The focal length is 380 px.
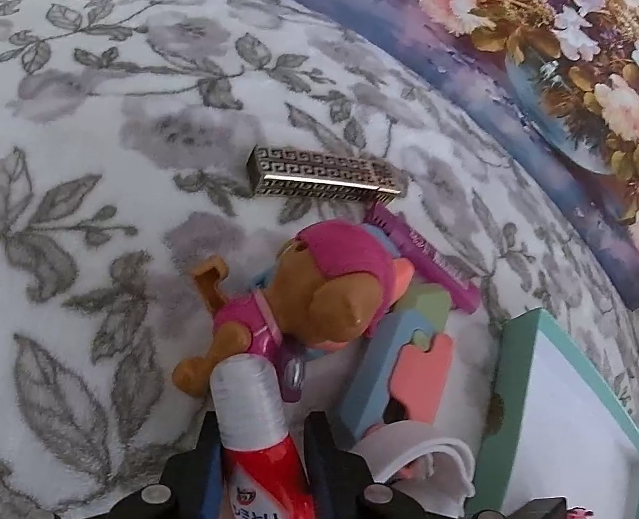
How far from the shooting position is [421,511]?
6.7 cm

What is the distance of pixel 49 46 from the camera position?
174mm

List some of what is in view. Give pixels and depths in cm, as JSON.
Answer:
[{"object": "pink toy dog", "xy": [313, 296], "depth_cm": 10.6}, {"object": "red bottle", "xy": [269, 495], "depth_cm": 9.0}]

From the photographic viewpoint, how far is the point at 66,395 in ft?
0.335

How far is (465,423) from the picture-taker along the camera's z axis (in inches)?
6.90

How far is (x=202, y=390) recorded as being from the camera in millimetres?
106

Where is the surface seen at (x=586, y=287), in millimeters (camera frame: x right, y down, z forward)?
(288, 15, 334)

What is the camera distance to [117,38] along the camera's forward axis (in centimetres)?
20.0

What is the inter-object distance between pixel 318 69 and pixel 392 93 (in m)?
0.068

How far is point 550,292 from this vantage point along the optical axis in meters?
0.281

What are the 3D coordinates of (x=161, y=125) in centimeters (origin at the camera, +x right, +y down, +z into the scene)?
(-7.7, -7.2, 17.6)

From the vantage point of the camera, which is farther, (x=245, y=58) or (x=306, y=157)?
(x=245, y=58)

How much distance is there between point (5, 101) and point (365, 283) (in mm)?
207

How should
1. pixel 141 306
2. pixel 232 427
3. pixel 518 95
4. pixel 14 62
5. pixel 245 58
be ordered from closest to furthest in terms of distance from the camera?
1. pixel 232 427
2. pixel 141 306
3. pixel 14 62
4. pixel 245 58
5. pixel 518 95

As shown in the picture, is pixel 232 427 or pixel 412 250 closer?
pixel 232 427

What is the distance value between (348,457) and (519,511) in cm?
15.3

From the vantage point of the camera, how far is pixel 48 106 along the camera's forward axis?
152 millimetres

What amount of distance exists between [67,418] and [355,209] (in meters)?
0.168
